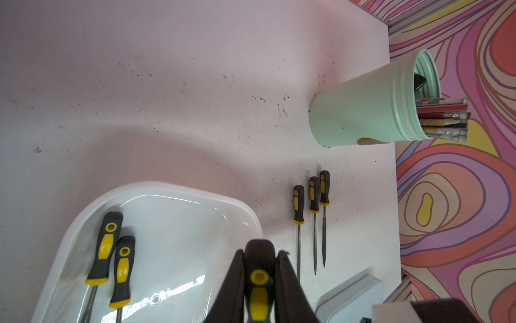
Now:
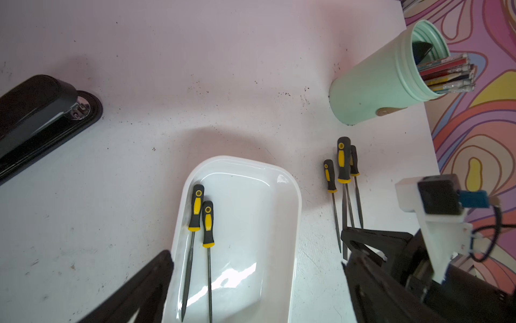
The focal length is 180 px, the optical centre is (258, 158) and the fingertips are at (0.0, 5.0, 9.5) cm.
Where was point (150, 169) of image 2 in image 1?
[23, 183]
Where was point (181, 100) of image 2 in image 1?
[103, 79]
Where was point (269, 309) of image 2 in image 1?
out of view
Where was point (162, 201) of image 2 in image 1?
[42, 236]
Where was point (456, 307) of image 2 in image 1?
out of view
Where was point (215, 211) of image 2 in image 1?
[139, 250]
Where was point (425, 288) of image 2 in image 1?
out of view
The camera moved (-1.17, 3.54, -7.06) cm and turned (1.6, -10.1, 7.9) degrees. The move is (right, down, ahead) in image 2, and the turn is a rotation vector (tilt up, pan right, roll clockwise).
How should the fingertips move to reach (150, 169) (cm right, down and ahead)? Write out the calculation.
In image 1: (23, 183)
Lens distortion: small
With the camera's turn undone = (23, 183) rotated by (-1.6, 10.1, -7.9) degrees = (97, 208)
Parallax in x = 97 - 150 = -53 px
Pixels from centre = 97 - 258 = -161 px
Depth = (focal length × move right - pixels from centre × move ahead) / parallax = (180 × (-1.17) - (-161) × (-7.06)) / (-53) = (-210.6 - 1136.66) / (-53) = -1347.26 / (-53) = 25.4 cm
Right of the camera ≈ -15.3 cm
Down from the camera ≈ 1.4 cm
Offset = (right, down, depth) - fingertips = (-15.3, 1.4, 25.4) - (0.0, 5.0, 9.5) = (-15.3, -3.6, 15.9) cm
Is that point where the fingertips would close? no
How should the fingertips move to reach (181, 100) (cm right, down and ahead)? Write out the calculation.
In image 1: (103, 79)
Lens distortion: small
With the camera's turn undone = (103, 79) rotated by (-1.6, 10.1, -7.9) degrees = (145, 111)
Parallax in x = 145 - 181 = -36 px
Pixels from centre = 145 - 258 = -113 px
Depth = (focal length × move right - pixels from centre × move ahead) / parallax = (180 × (-1.17) - (-113) × (-7.06)) / (-36) = (-210.6 - 797.78) / (-36) = -1008.38 / (-36) = 28.0 cm
Right of the camera ≈ -12.1 cm
Down from the camera ≈ -8.5 cm
Offset = (right, down, depth) - fingertips = (-12.1, -8.5, 28.0) - (0.0, 5.0, 9.5) = (-12.1, -13.5, 18.5) cm
Is that point where the fingertips would close? no
